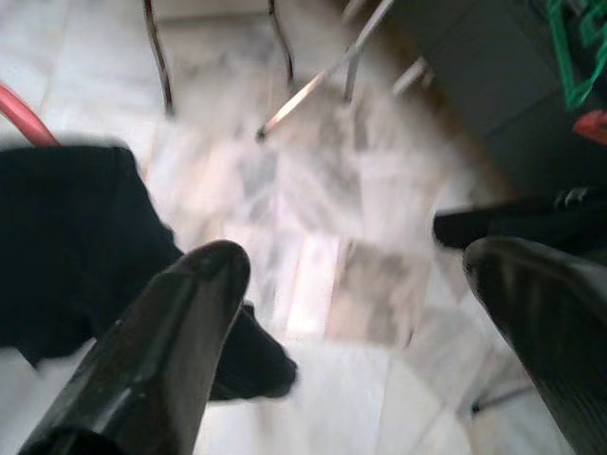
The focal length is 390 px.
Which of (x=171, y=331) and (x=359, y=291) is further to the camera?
(x=359, y=291)

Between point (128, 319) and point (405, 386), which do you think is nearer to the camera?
point (128, 319)

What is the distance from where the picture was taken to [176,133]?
3.231 feet

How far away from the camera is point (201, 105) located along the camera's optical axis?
104.7cm

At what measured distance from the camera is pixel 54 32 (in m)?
0.923

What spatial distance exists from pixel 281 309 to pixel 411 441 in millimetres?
485

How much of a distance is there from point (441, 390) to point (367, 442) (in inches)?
11.19

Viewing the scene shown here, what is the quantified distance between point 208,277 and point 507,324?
2.59 inches

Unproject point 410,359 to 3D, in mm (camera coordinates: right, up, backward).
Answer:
(290, -384, -1069)

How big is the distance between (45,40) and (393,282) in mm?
1100

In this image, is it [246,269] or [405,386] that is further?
[405,386]

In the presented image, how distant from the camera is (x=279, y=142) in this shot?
113.0 cm

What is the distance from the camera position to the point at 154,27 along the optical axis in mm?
906

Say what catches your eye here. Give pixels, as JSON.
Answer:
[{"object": "garment", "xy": [66, 238]}]

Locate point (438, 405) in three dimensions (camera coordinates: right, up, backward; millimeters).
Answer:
(368, -509, -1061)

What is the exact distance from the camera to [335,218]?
1125mm

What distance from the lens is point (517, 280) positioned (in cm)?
8.1

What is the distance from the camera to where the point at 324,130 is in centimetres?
123.7
